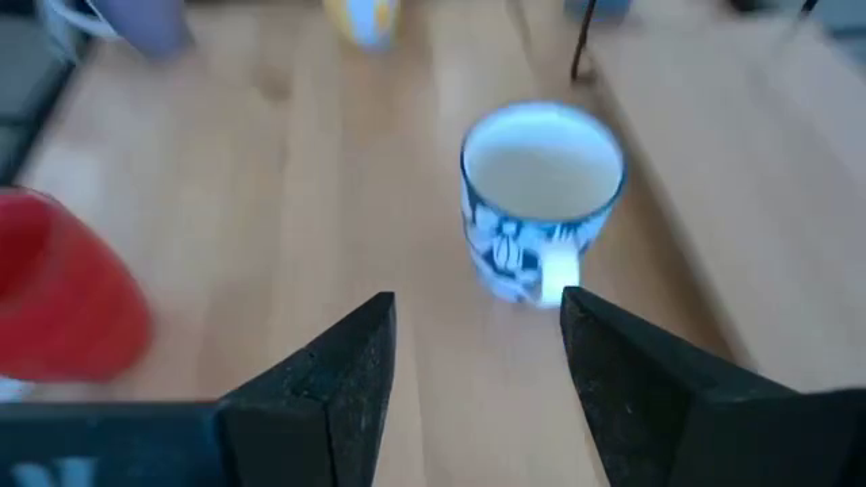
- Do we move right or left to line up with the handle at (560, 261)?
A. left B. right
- B.
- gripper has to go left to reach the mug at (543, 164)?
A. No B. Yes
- A.
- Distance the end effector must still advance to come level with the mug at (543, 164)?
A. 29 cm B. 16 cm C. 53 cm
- B.
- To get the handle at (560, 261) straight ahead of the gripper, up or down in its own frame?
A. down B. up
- A.
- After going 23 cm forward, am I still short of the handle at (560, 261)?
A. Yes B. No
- B.
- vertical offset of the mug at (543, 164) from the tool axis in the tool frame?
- 1 cm up
